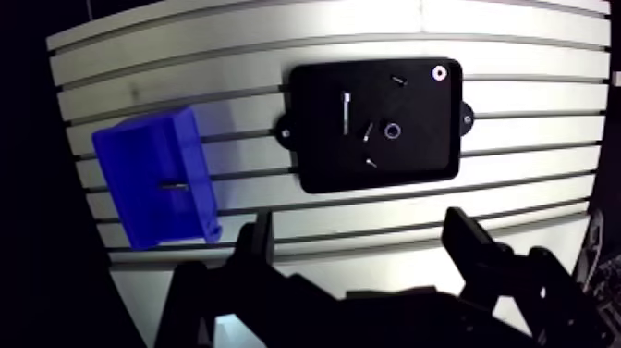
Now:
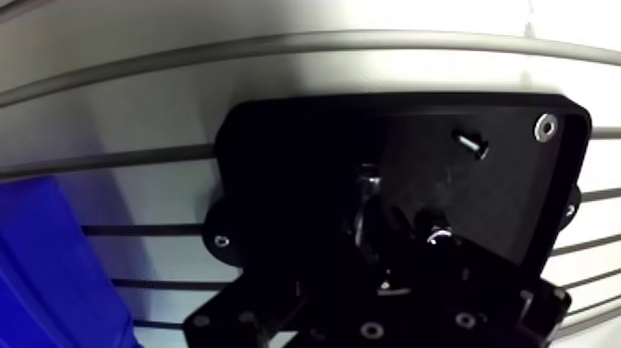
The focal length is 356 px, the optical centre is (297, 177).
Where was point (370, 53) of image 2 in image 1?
[350, 44]
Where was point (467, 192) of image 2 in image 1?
[403, 107]
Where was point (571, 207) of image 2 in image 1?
[468, 117]
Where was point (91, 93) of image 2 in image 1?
[224, 61]
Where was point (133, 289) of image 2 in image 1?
[223, 181]
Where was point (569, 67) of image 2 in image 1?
[448, 43]
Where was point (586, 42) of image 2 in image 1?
[456, 30]
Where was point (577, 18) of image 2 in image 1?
[448, 20]
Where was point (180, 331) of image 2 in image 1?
[248, 216]
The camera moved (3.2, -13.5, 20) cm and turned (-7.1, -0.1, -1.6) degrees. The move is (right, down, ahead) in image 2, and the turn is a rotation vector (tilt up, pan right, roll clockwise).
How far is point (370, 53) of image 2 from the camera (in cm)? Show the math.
Match in image 1: (350, 44)
Lens distortion: too large to triangulate
Depth by eye ~ 15.1 cm
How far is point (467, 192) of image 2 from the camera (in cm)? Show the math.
Match in image 1: (403, 107)
Lens distortion: too large to triangulate
Depth by eye ~ 18.4 cm
